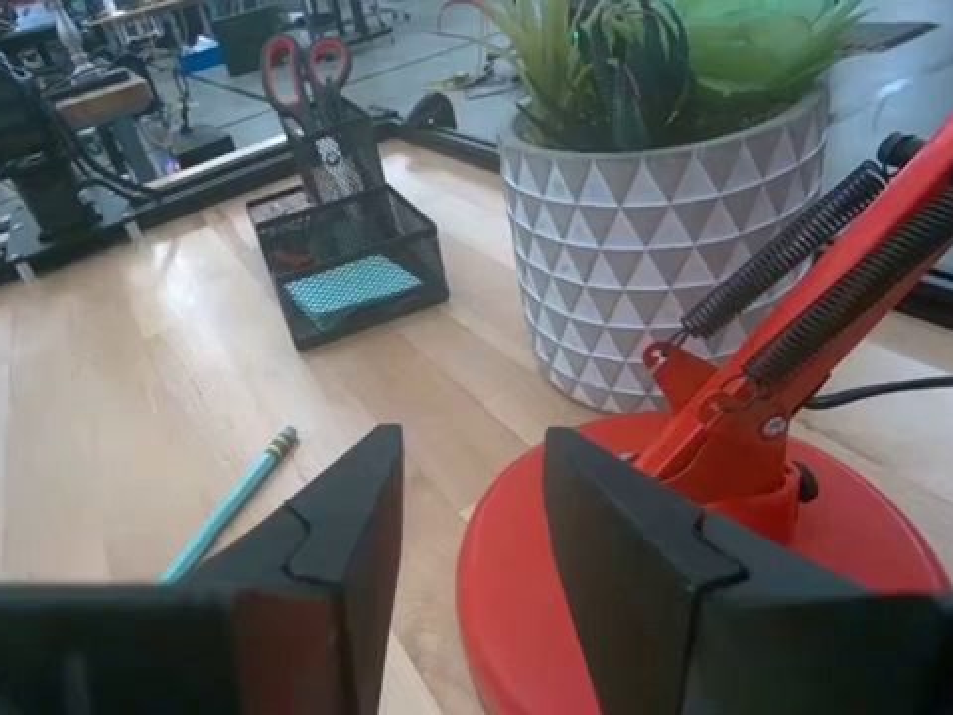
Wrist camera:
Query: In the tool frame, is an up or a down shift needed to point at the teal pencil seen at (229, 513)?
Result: down
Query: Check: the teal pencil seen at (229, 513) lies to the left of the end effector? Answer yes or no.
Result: yes
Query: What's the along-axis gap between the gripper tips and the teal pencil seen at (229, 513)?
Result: ~15cm
